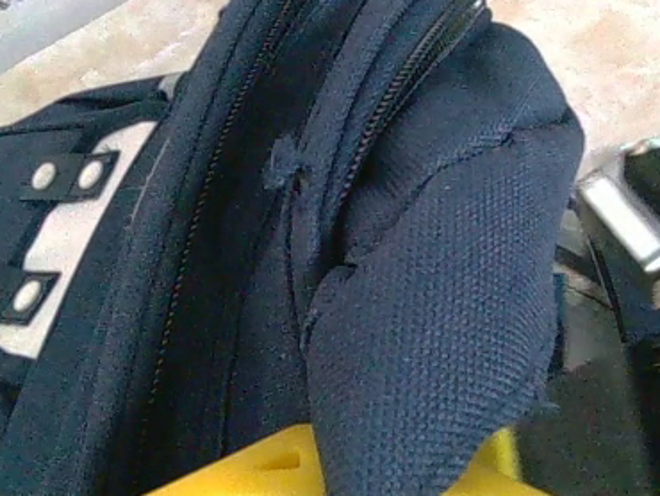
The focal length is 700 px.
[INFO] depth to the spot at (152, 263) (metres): 0.13
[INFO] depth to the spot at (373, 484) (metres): 0.07
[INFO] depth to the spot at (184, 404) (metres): 0.13
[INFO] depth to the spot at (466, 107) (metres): 0.11
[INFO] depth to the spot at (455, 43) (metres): 0.12
